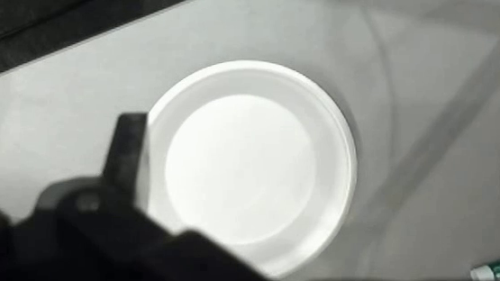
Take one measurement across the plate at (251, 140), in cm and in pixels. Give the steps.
Actual span ~ 21.7 cm
Opposite edges: (151, 112), (349, 205)
Span in pixels = sqrt((349 - 151)**2 + (205 - 112)**2) = 219 px
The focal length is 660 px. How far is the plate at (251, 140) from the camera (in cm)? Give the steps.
Depth = focal length * actual span / span in pixels = 660 * 21.7 / 219 = 65.4 cm
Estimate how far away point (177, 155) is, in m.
0.653
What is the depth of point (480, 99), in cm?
68.6
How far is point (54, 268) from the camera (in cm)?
11.3
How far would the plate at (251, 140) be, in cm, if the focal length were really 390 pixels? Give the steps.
Depth = focal length * actual span / span in pixels = 390 * 21.7 / 219 = 38.6 cm
